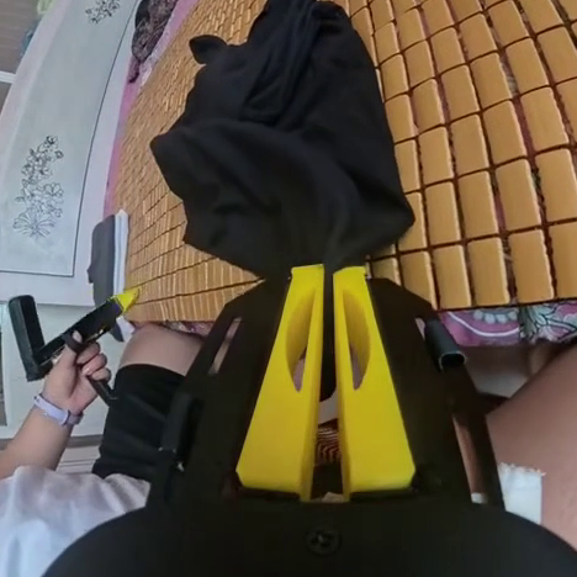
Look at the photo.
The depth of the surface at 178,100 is 69.0 centimetres.
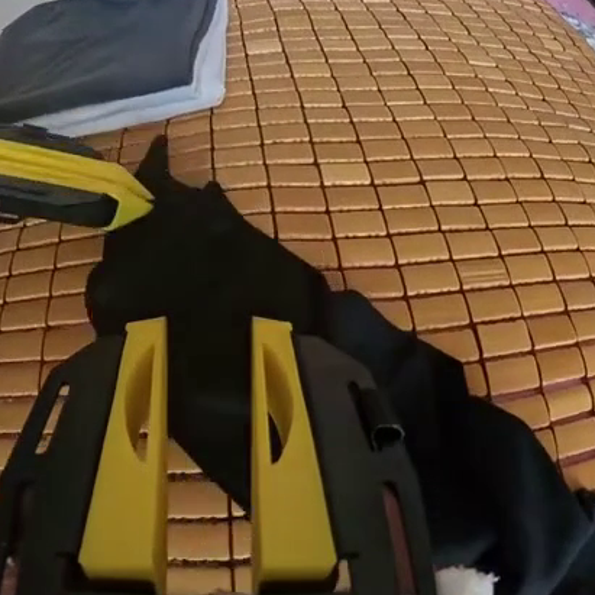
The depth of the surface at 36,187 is 16.8 centimetres.
